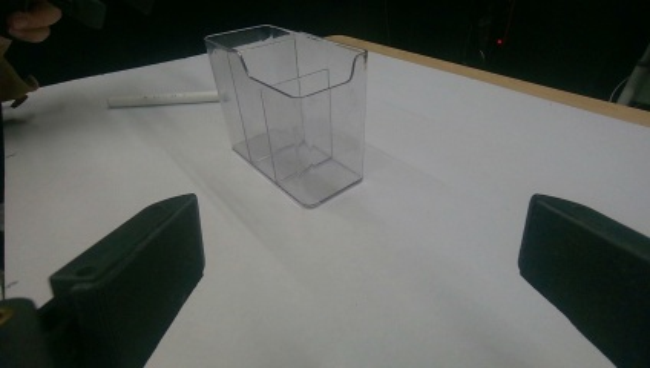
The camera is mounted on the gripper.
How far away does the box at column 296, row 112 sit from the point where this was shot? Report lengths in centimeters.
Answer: Somewhere near 20.0 centimeters.
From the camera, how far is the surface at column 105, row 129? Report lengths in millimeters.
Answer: The camera is 364 millimeters from the surface at column 105, row 129.
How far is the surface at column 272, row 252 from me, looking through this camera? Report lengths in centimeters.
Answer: Around 21.5 centimeters.
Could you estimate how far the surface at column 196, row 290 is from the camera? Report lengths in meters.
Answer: That's 0.192 meters.
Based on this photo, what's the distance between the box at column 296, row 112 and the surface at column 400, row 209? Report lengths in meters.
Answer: They're about 0.105 meters apart.
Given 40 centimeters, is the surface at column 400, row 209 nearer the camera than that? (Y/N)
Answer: Y
